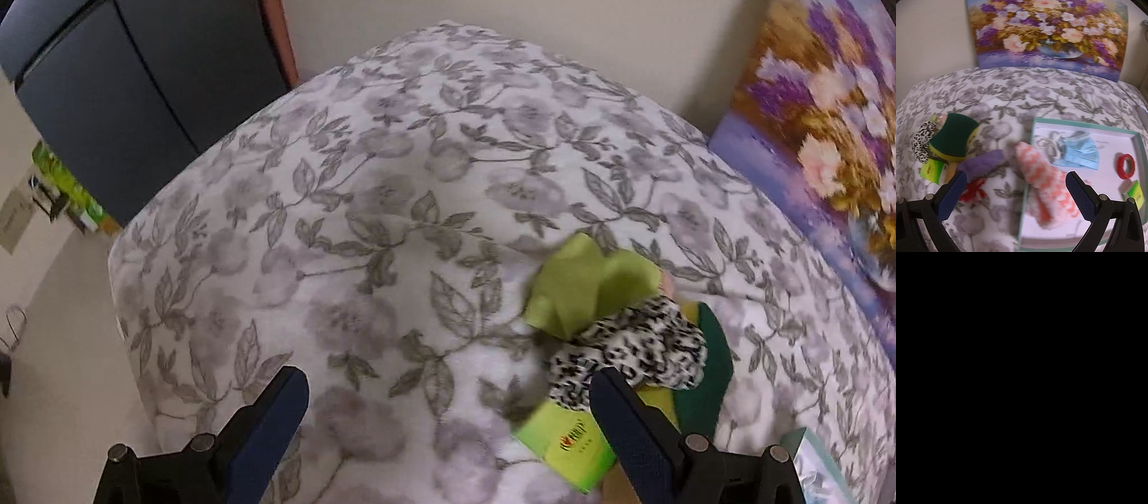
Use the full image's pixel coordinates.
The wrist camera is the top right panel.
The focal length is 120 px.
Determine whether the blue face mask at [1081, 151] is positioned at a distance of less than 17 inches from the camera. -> yes
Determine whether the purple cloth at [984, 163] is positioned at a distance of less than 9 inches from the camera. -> yes
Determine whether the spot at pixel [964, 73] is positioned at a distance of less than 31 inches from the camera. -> yes
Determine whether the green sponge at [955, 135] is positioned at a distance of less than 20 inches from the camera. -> yes
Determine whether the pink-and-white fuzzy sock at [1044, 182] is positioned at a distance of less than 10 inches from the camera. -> yes
